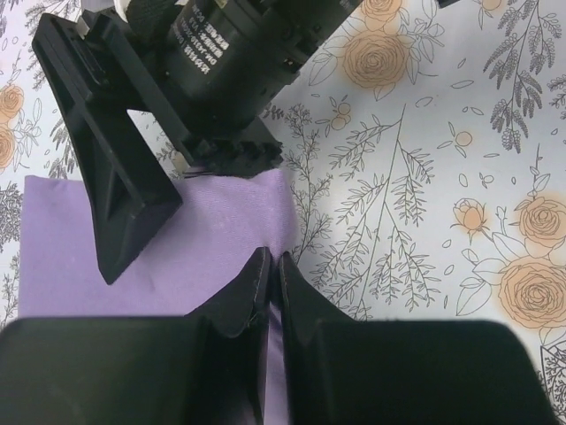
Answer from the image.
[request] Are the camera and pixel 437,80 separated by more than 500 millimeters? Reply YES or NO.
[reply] NO
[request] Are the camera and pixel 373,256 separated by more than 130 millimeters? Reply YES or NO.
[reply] YES
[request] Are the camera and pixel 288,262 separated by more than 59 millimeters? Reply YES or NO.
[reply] YES
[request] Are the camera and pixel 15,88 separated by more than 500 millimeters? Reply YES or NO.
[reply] NO
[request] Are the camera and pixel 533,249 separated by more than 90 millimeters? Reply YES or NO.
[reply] YES
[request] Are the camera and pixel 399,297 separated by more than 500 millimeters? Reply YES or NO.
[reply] NO
